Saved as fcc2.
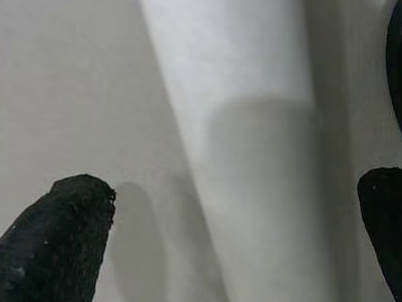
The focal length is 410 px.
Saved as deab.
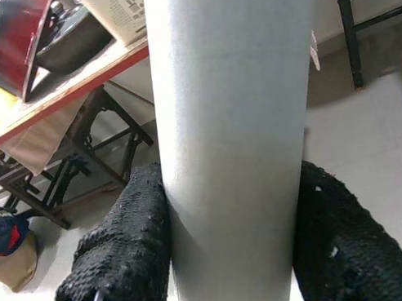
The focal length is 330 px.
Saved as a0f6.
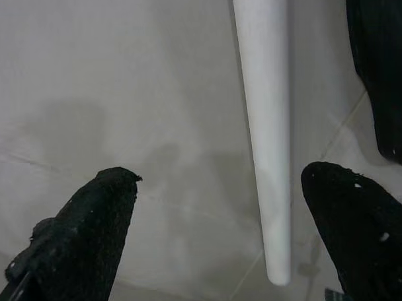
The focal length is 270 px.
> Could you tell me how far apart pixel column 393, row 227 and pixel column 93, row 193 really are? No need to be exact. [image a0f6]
Approximately 8 cm.
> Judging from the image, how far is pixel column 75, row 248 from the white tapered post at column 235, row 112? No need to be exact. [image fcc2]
Roughly 4 cm in a straight line.
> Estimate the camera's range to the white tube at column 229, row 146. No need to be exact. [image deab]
6 cm or so.
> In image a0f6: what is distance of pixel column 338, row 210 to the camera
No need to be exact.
Pixel column 338, row 210 sits about 8 cm away.
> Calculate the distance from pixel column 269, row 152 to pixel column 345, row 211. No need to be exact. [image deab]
Straight line: 2 cm.
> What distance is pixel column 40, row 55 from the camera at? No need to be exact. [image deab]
Roughly 78 cm.
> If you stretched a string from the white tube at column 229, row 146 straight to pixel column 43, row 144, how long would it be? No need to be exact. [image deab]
About 108 cm, straight-line.
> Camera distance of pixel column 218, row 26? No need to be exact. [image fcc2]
Around 9 cm.
